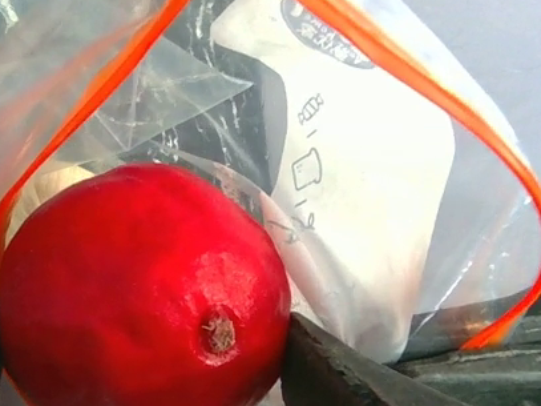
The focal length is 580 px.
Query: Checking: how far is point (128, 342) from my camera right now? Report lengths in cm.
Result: 10.8 centimetres
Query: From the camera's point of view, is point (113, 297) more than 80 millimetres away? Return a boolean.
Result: true
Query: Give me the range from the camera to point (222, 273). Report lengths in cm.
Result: 11.6 centimetres
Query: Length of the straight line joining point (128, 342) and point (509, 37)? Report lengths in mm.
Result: 654 millimetres
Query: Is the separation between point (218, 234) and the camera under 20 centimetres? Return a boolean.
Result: true
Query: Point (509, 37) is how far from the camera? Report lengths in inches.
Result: 26.4 inches
